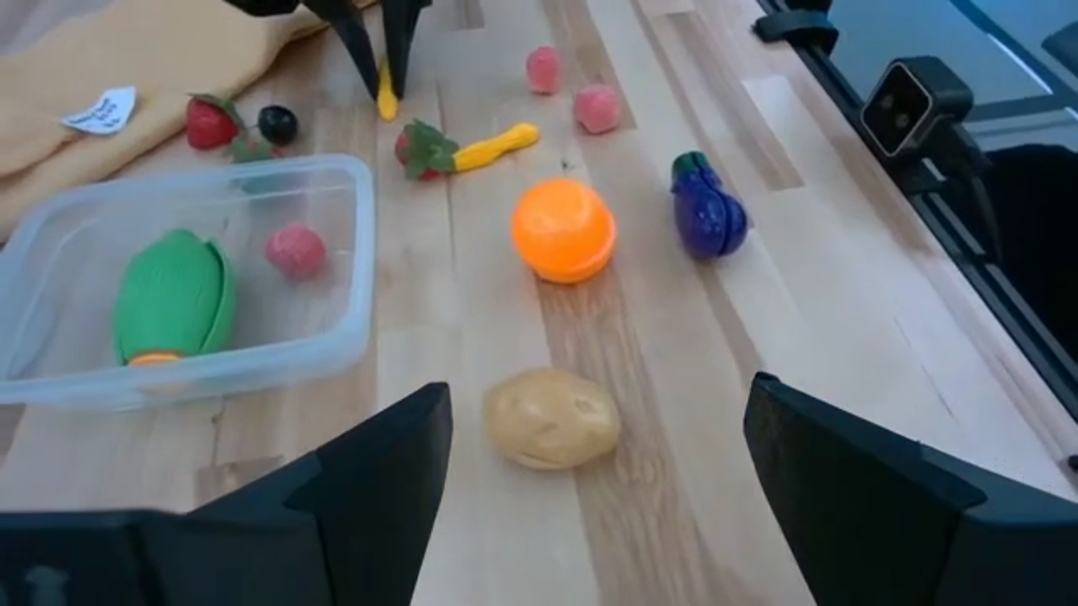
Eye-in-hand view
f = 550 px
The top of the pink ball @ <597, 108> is 2.4 cm above the table.
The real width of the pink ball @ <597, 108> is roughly 3.1 cm.
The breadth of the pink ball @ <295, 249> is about 2.9 cm.
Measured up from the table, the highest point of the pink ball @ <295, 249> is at 2.7 cm.
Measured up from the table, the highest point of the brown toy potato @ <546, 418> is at 3.5 cm.
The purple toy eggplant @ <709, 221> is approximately 3.0 cm in width.
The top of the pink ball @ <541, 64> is 2.6 cm above the table.
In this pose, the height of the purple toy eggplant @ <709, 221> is 3.4 cm.
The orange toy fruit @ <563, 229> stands 4.5 cm high.
